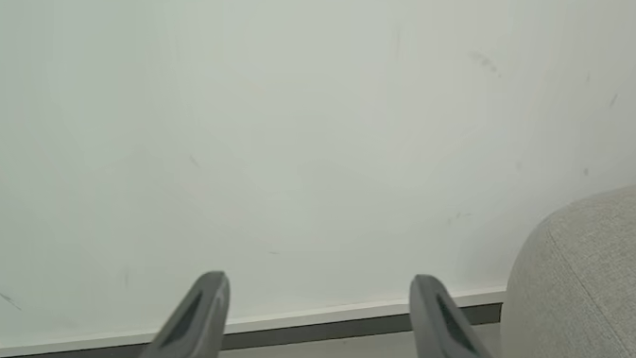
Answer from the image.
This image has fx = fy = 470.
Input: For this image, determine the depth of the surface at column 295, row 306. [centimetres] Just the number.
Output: 79.4
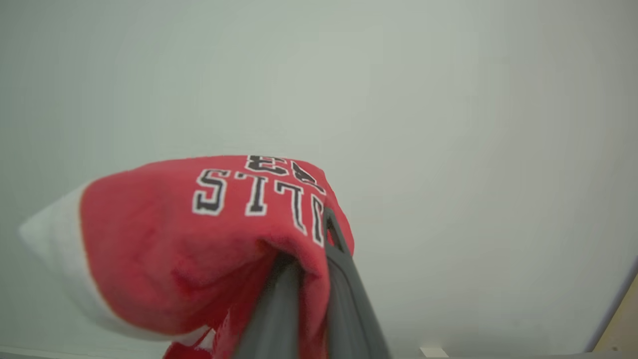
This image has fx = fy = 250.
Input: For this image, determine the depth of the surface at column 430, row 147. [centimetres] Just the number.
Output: 52.4
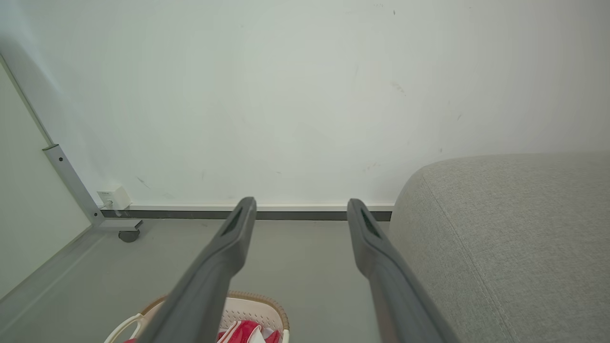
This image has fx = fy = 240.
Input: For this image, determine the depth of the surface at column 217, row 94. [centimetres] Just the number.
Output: 65.8
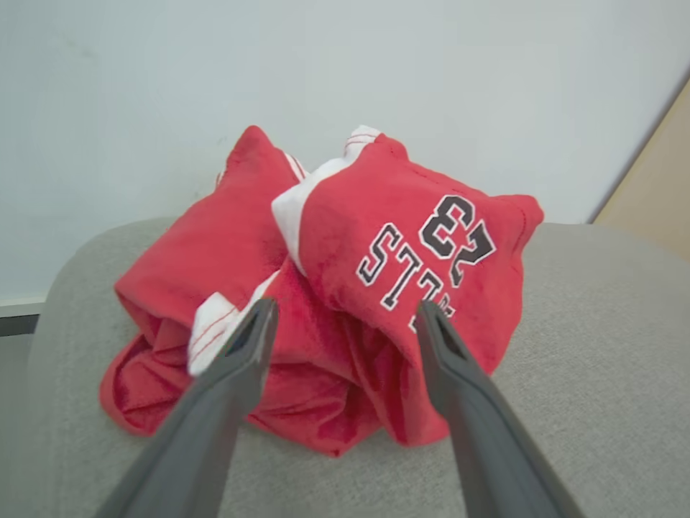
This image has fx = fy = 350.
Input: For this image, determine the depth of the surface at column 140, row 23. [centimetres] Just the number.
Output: 42.0
